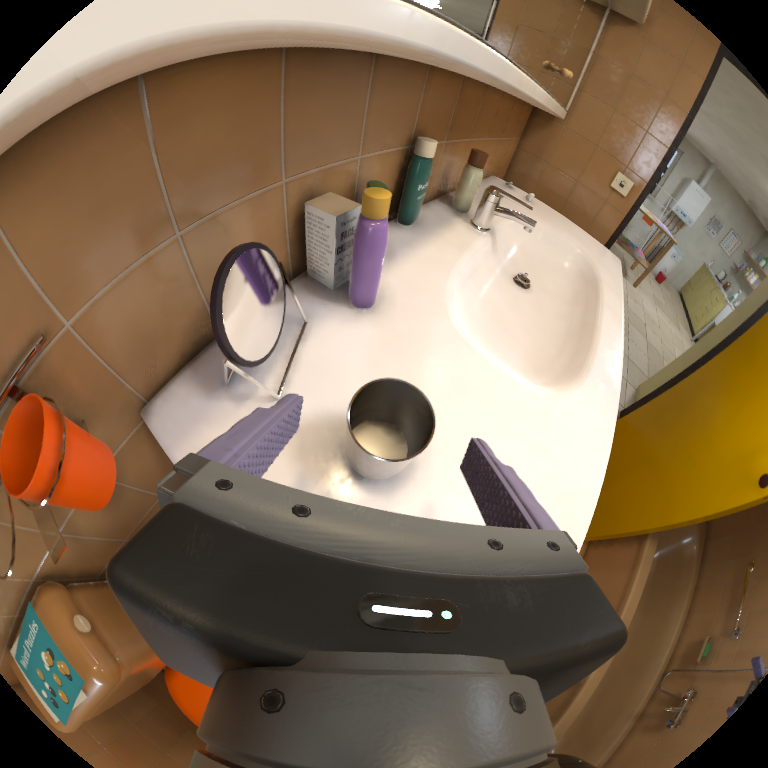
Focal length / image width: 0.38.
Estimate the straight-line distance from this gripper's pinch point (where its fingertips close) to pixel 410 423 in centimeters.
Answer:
12.7

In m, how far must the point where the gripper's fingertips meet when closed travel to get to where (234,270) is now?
0.20

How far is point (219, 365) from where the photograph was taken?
1.133 feet

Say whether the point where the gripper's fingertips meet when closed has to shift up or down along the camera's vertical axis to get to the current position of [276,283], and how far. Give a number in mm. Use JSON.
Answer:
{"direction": "up", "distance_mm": 151}

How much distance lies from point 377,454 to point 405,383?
0.344 feet

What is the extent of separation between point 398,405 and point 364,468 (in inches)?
2.90

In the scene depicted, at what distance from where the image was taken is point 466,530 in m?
0.07

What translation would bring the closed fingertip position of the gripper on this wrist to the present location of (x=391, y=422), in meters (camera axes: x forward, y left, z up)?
(0.159, -0.008, -0.013)

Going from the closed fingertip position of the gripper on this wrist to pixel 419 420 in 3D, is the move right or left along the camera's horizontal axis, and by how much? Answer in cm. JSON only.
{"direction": "right", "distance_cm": 3.4}

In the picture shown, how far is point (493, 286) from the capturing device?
653 millimetres

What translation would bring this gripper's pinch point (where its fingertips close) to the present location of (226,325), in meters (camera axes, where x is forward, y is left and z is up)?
(0.052, 0.144, 0.086)

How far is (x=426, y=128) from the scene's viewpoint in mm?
410

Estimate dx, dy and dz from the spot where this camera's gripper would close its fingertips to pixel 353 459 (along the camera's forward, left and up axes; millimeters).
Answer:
(96, 31, -42)

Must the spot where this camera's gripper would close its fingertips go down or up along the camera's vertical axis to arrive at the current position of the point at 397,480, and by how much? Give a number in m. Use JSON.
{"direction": "down", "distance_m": 0.077}

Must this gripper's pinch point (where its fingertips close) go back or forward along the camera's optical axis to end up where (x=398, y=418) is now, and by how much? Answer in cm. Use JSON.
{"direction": "forward", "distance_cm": 14.0}

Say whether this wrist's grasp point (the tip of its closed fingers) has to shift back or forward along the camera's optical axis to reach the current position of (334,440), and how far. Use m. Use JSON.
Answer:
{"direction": "forward", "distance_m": 0.143}

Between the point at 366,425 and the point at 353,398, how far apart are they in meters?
0.10

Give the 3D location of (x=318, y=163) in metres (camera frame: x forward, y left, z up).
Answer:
(0.308, 0.089, 0.300)

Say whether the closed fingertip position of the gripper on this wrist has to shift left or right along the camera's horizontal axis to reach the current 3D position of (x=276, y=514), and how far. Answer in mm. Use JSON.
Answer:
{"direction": "left", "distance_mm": 25}

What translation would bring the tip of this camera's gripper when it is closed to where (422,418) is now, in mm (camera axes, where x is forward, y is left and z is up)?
(91, -36, 0)
